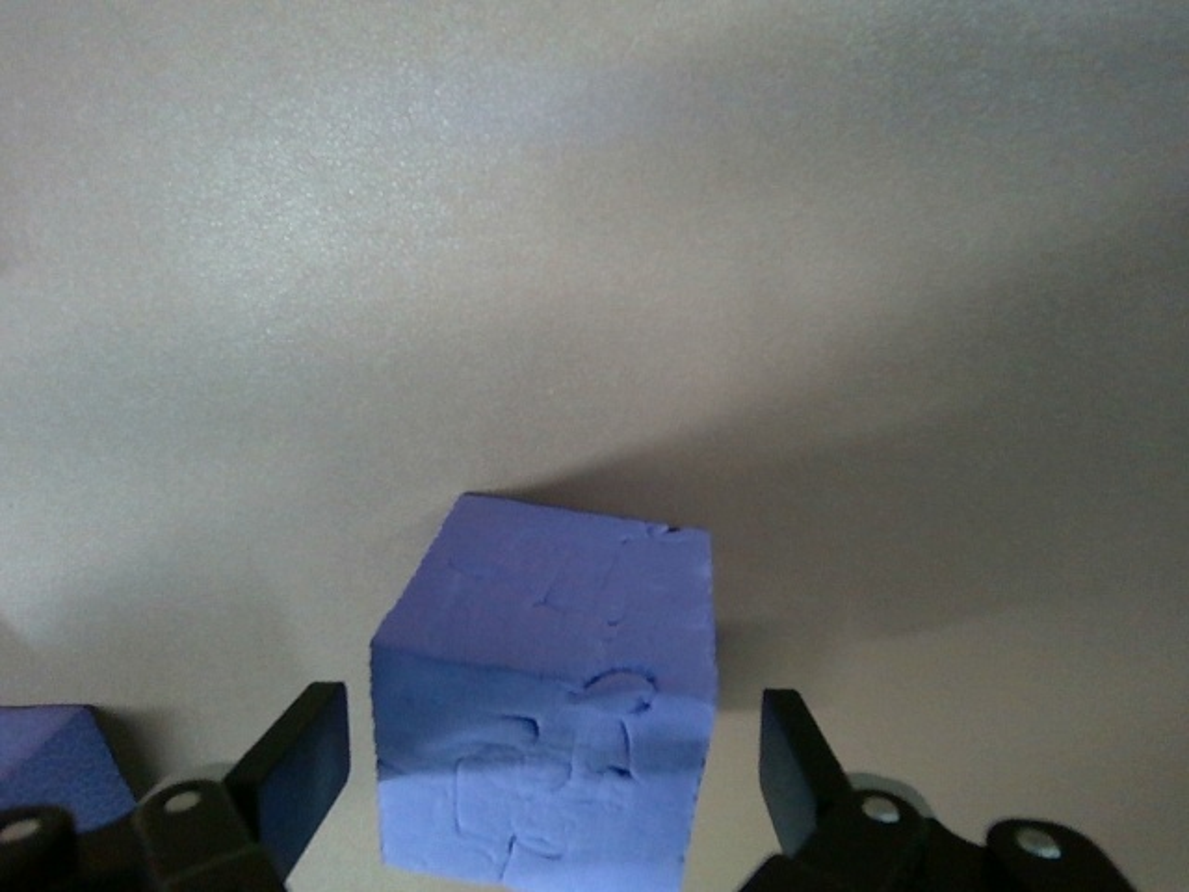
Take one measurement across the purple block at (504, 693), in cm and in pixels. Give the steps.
Real size ≈ 5.9 cm
Endpoints: (371, 672), (711, 726)
Apparent size = √((711 − 371)² + (726 − 672)²) = 344 px
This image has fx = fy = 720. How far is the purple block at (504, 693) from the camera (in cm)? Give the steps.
Depth = focal length × real size / apparent size = 720 × 5.9 / 344 = 12.3 cm
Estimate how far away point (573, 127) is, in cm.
14.2
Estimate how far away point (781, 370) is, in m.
0.157
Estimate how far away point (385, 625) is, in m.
0.130
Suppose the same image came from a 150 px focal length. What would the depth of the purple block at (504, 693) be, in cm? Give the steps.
Depth = focal length × real size / apparent size = 150 × 5.9 / 344 = 2.6 cm
